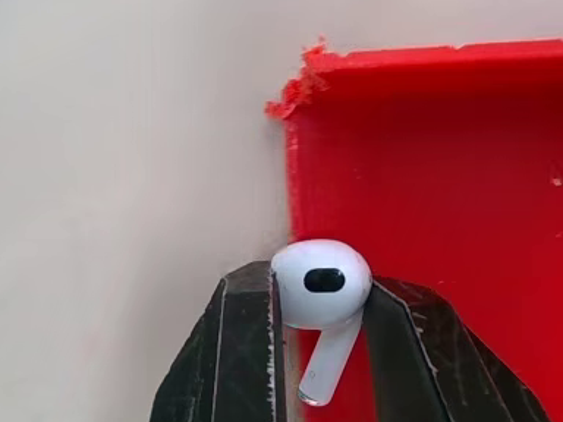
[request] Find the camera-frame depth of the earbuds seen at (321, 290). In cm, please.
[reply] It's about 9.3 centimeters away.
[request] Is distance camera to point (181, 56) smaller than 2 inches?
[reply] no
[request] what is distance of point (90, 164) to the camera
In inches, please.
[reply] Somewhere near 4.2 inches.
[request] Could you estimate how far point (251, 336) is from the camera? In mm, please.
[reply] Maybe 72 millimeters.
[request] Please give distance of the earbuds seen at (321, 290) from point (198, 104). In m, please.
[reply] It comes to 0.040 meters.
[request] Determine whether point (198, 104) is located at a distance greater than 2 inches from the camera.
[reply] yes
